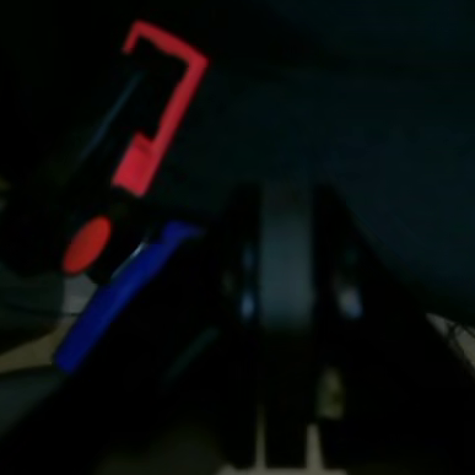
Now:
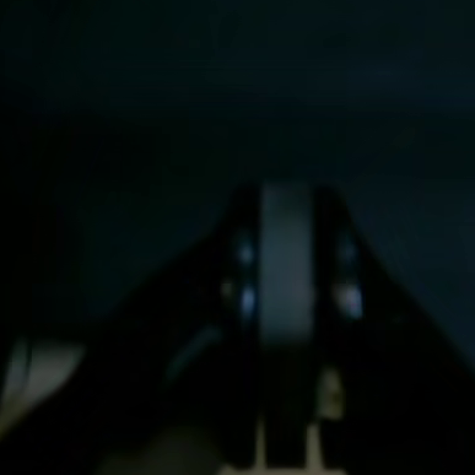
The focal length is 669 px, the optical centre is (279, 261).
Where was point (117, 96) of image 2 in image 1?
[435, 31]
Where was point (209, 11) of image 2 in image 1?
out of view
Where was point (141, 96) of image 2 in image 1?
[462, 36]
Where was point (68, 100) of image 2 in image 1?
[381, 26]
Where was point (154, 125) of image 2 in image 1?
[466, 68]
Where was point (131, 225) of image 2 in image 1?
[412, 162]
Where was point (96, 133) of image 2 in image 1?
[401, 64]
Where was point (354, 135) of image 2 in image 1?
out of view
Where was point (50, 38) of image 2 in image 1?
out of view
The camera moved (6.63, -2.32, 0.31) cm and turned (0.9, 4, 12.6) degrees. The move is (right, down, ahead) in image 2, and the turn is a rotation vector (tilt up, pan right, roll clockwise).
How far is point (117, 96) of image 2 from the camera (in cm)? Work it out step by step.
In image 1: (435, 31)
Lens distortion: small
Without the rotation = (435, 31) rotated by (-0.9, -4, -12.6) degrees = (335, 22)
Parallax in x = 335 - 117 = 218 px
Pixels from centre = 335 - 279 = 56 px
Depth = (focal length × move right - pixels from centre × move ahead) / parallax = (669 × 6.63 - 56 × 0.31) / 218 = (4435.47 - 17.36) / 218 = 4418.11 / 218 = 20.3 cm
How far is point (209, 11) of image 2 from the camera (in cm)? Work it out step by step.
In image 1: out of view, so can't triangulate
Depth by eye ≈ 18.8 cm
